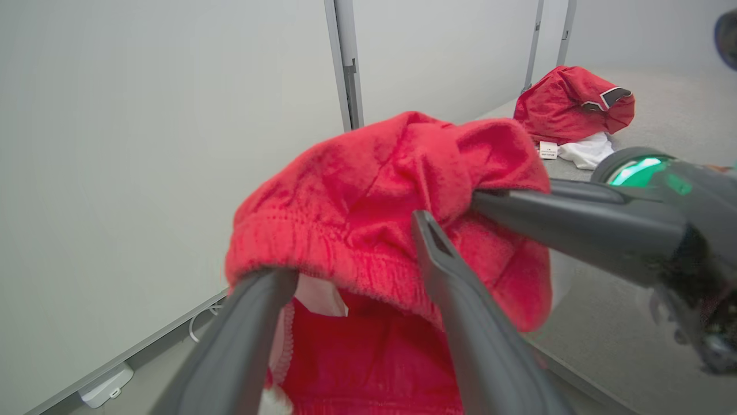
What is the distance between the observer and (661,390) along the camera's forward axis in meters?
0.315

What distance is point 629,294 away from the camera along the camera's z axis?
0.313 m

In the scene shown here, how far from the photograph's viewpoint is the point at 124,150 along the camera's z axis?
1.511ft

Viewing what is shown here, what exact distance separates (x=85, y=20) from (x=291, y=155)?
40.5 centimetres

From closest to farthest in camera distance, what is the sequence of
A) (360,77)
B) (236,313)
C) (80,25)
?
(236,313) → (80,25) → (360,77)

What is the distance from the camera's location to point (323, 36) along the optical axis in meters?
0.628

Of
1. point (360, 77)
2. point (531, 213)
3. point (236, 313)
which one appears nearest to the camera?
point (236, 313)

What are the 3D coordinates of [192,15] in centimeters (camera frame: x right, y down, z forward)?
(-30.0, -30.9, 45.9)

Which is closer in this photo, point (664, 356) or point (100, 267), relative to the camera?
point (664, 356)

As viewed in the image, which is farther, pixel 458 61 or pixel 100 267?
pixel 458 61

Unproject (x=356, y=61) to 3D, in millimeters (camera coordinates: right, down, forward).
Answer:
(-36, -348, 712)

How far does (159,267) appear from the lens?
1.844 feet

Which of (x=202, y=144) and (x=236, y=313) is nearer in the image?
(x=236, y=313)

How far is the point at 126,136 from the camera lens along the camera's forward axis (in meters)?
0.457

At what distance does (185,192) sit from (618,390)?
30.45 inches

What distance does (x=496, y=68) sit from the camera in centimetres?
117.2

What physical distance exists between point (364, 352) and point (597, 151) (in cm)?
48.3

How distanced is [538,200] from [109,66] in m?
0.594

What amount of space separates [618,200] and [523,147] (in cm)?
3.5

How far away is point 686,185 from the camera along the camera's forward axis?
8.8 centimetres

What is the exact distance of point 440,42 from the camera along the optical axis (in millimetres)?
892

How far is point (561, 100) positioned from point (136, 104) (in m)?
0.687

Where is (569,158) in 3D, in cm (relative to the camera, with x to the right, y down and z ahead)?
(30.9, -6.3, 43.3)
